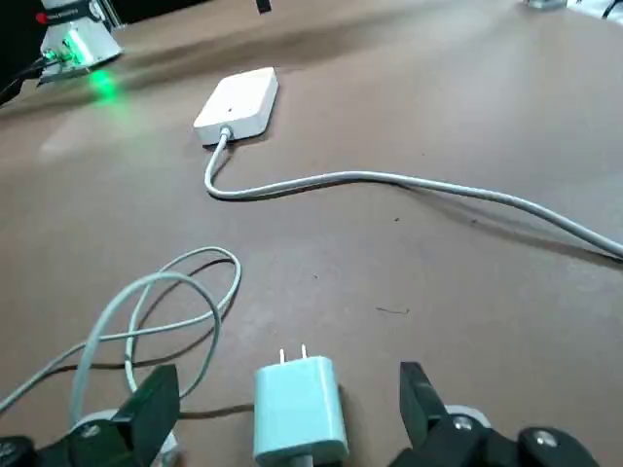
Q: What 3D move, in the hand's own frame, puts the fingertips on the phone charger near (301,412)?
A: Right by 0.3 cm / down by 3.0 cm / forward by 1.6 cm
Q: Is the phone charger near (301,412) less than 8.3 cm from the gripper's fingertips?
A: Yes
